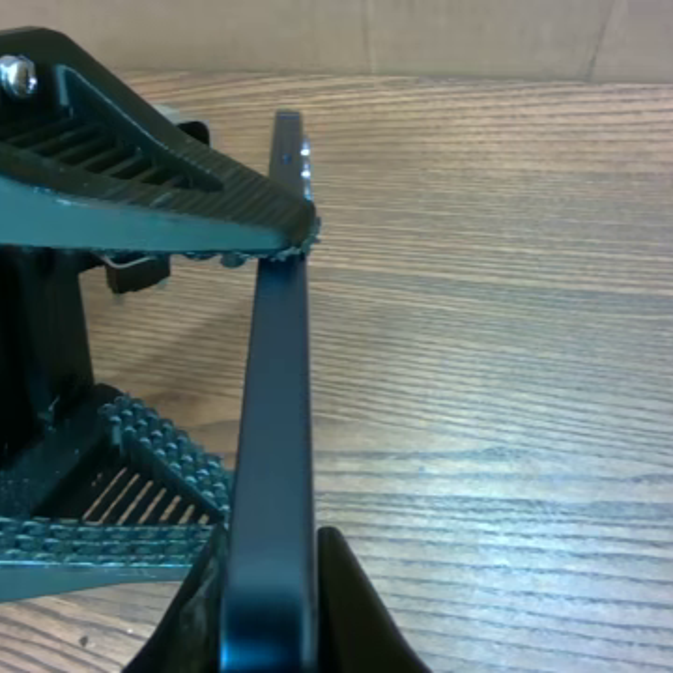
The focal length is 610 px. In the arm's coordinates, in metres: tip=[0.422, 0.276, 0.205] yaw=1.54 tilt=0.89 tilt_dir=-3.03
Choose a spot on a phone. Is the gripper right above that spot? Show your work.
Phone: at (272, 429)
Where the gripper would land: (292, 557)
Gap right in the picture ≈ 0.003 m
Gap up in the picture ≈ 0.011 m
Picture right, in the arm's axes = (cos(yaw), sin(yaw)) = (cos(1.54), sin(1.54)) = (0.031, 1.000)
Picture up, in the arm's axes = (-sin(yaw), cos(yaw)) = (-1.000, 0.031)
Move = gap right * picture right + gap up * picture up = 0.003 * (0.031, 1.000) + 0.011 * (-1.000, 0.031) = (-0.011, 0.003) m
Goal = tip + move = (0.422, 0.276) + (-0.011, 0.003) = (0.411, 0.279) m
Length of the move = sqrt((-0.011)^2 + 0.003^2) = 0.011 m
Lined up (within 0.02 m)? 0.011 < 0.02, so yes
